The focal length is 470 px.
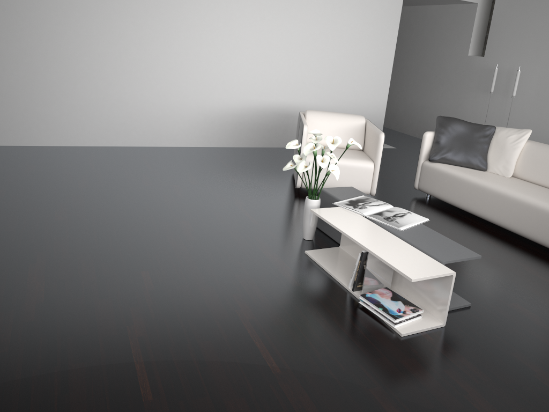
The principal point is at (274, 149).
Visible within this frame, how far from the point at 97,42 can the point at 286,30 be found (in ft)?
7.42

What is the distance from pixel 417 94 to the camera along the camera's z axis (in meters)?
8.33

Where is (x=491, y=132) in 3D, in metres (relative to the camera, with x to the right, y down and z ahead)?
(2.12, -0.17, 4.60)

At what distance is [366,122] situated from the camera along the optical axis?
16.3ft

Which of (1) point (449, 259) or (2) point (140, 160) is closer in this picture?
(1) point (449, 259)

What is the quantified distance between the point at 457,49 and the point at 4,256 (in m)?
6.92

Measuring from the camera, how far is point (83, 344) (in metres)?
2.04

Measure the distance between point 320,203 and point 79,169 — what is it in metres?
2.44

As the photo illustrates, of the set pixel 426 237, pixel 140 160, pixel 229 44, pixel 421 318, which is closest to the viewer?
pixel 421 318

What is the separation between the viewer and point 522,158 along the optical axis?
4.39 metres

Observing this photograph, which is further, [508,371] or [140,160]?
[140,160]

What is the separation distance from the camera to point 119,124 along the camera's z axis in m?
5.43

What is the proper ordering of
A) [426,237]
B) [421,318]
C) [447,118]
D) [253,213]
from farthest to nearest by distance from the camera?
[447,118]
[253,213]
[426,237]
[421,318]

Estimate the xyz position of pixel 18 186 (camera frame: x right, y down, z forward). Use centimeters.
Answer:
(-208, 31, 384)

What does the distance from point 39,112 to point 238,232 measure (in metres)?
2.97

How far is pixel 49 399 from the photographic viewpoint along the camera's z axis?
1.73 metres

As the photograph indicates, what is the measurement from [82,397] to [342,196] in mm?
2163

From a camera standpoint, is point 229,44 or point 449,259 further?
point 229,44

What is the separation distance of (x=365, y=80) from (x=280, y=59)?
1.35 meters

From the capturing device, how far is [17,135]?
503 cm

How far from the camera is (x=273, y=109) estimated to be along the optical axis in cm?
618

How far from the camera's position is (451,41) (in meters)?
7.62

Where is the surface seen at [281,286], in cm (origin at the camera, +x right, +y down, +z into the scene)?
(4, 79, 271)
